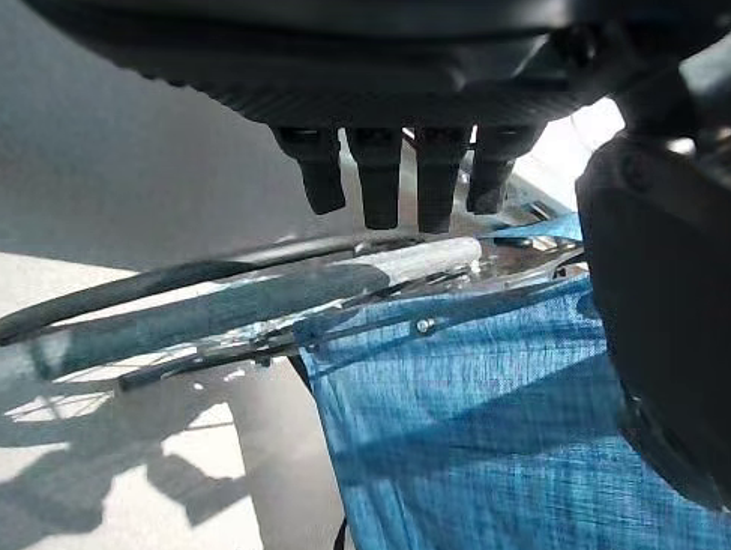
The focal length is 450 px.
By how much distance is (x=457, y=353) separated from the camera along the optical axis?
290 millimetres

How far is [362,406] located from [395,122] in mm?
304

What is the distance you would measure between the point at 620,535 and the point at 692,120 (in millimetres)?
224

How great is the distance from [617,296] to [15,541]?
28.67 inches

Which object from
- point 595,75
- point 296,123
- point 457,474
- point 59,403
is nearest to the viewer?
point 595,75

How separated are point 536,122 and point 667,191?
2.6cm

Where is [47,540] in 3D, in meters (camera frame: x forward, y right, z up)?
(0.590, -0.374, -0.315)

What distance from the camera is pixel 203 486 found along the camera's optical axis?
72.0 cm

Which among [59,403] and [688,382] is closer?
[688,382]

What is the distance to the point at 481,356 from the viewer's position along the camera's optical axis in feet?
0.906

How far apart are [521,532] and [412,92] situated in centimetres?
26.1

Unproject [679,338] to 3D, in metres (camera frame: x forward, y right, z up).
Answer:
(0.067, 0.050, -0.010)

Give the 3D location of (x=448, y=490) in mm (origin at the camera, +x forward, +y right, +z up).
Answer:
(292, 54, -139)

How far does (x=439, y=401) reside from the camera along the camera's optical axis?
0.298 m

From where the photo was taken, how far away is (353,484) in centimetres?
37.0

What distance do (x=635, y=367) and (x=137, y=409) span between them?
0.731 meters

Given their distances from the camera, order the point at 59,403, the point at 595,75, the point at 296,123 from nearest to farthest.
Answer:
1. the point at 595,75
2. the point at 296,123
3. the point at 59,403

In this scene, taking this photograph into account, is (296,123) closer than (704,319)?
No

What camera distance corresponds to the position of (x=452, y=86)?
0.212ft

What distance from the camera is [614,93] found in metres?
0.061

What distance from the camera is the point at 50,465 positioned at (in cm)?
61.0

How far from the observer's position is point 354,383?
1.191ft

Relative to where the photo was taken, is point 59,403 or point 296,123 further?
point 59,403
